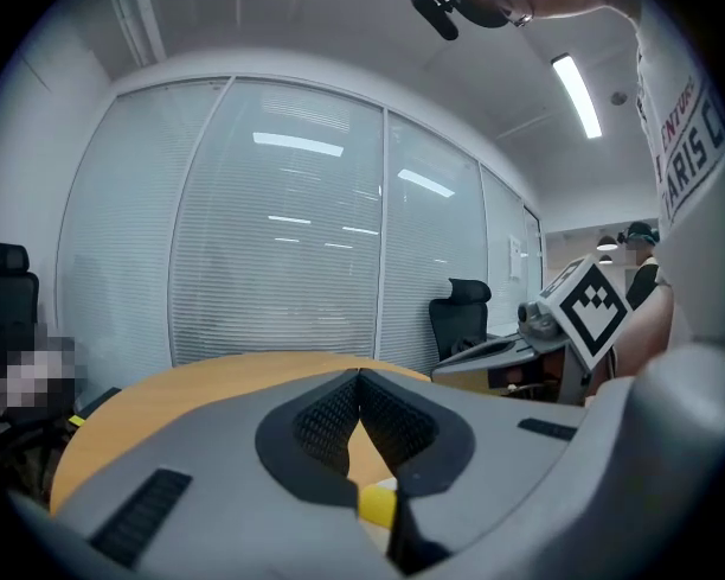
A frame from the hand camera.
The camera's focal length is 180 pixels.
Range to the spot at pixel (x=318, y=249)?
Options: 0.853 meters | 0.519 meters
0.853 meters
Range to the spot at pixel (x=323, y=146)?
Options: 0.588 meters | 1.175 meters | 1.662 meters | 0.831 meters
0.831 meters
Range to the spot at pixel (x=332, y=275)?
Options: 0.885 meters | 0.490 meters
0.885 meters
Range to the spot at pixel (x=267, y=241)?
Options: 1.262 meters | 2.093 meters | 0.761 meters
0.761 meters
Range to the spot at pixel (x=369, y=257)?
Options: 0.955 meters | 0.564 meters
0.955 meters
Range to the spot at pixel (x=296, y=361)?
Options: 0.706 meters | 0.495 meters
0.706 meters
